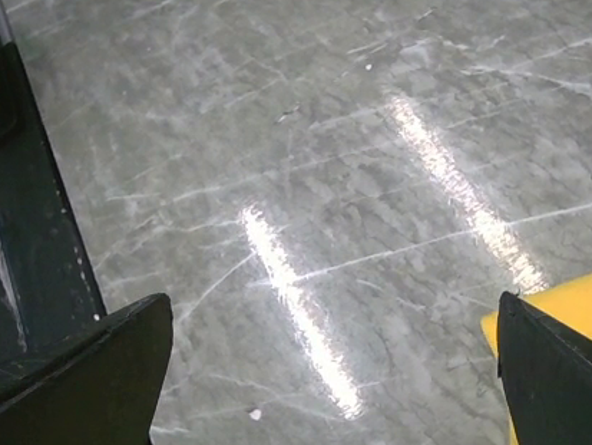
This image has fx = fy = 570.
farther from camera: pixel (473, 346) or pixel (59, 208)? Tell me briefly.
Pixel (59, 208) is deeper.
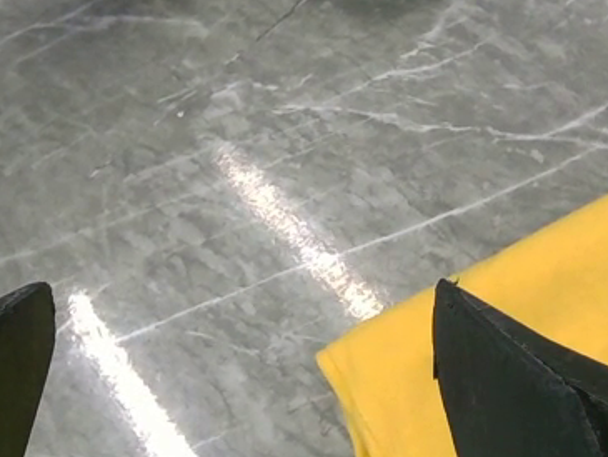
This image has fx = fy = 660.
farther from camera: pixel (87, 169) or pixel (25, 5)? Tell me briefly.
Pixel (25, 5) is deeper.
